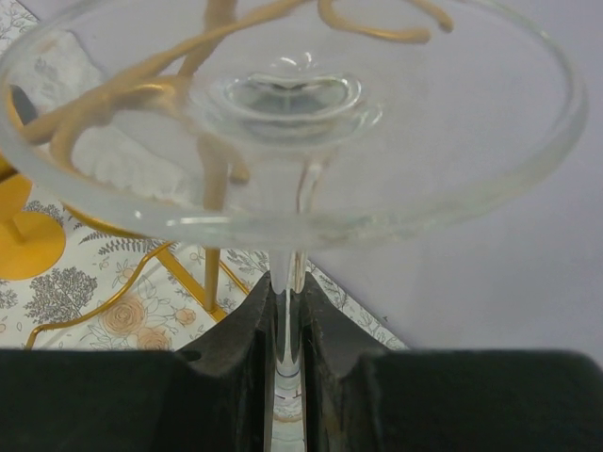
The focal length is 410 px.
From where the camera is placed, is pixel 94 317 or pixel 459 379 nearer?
pixel 459 379

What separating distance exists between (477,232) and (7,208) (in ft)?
1.148

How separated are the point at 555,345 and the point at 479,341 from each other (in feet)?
0.218

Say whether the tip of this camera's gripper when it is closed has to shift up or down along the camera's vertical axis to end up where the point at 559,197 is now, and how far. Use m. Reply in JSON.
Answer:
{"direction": "up", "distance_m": 0.037}

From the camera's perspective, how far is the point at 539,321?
12.47 inches

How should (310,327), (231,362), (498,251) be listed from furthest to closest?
(498,251) > (310,327) > (231,362)

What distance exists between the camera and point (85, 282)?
1.264ft

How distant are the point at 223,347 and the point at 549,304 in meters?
0.299

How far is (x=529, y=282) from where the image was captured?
0.301 meters

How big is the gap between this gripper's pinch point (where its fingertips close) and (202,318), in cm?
27.5

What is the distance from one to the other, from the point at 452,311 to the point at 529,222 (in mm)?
129

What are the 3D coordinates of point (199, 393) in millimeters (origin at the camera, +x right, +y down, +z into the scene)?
(-11, 18, 44)

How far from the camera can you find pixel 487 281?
1.064 ft

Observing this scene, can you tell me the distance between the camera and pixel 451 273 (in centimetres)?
34.4

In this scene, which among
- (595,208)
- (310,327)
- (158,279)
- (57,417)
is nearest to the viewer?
(57,417)

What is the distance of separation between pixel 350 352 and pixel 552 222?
0.240m

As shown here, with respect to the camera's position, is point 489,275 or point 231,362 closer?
point 231,362

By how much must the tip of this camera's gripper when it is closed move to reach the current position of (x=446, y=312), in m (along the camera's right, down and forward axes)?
(0.139, 0.060, 0.230)

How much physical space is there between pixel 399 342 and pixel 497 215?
210 mm

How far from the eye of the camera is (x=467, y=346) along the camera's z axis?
0.388 m

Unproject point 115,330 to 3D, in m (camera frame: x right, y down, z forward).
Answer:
(-0.173, 0.097, 0.370)

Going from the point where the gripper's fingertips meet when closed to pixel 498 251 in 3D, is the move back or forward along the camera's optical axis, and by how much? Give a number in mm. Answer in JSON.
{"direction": "forward", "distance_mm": 152}

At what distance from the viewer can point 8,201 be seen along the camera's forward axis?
28.9 cm

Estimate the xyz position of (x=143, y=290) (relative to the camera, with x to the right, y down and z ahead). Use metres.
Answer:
(-0.156, 0.064, 0.396)

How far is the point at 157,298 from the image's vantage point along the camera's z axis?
39.6 cm

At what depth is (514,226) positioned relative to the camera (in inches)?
11.03

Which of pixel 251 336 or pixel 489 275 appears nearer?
pixel 251 336
